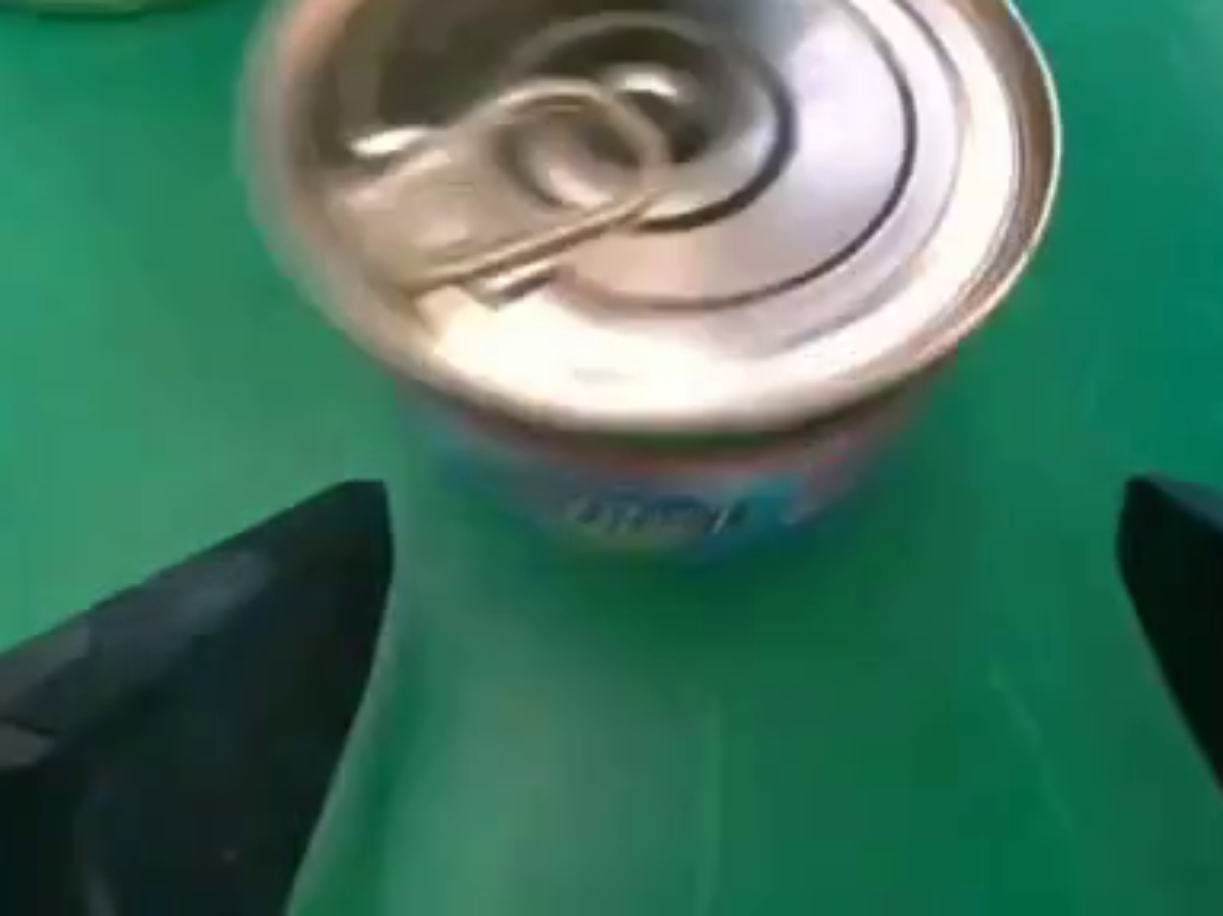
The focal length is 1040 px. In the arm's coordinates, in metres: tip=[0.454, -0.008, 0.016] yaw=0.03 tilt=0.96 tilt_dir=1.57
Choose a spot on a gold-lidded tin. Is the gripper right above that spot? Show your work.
Gold-lidded tin: pixel (653, 170)
Going straight down, the gripper lands at: (772, 521)
Gap right in the picture ≈ -0.013 m
Gap up in the picture ≈ 0.030 m
Picture right, in the arm's axes = (cos(yaw), sin(yaw)) = (cos(0.03), sin(0.03)) = (1.000, 0.030)
Picture up, in the arm's axes = (-sin(yaw), cos(yaw)) = (-0.030, 1.000)
Move = gap right · picture right + gap up · picture up = -0.013 · (1.000, 0.030) + 0.030 · (-0.030, 1.000) = (-0.014, 0.030) m
New position = tip + move = (0.454, -0.008) + (-0.014, 0.030) = (0.440, 0.022) m
Distance to move = √((-0.014)² + 0.030²) = 0.033 m
Lined up (within 0.02 m)? 0.033 ≥ 0.02, so no
